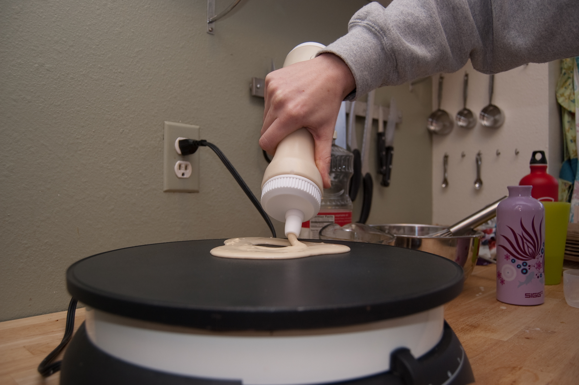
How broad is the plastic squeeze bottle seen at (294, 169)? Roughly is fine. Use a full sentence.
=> A gripper closing on the plastic squeeze bottle seen at (294, 169) needs an opening of about 59 millimetres.
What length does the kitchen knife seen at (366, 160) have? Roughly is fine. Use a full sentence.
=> Based on the photo, the length of the kitchen knife seen at (366, 160) is estimated at 304 millimetres.
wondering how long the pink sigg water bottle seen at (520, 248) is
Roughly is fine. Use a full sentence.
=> Lengthwise, the pink sigg water bottle seen at (520, 248) comes in at around 172 millimetres.
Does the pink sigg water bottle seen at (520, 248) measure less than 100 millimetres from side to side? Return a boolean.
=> True
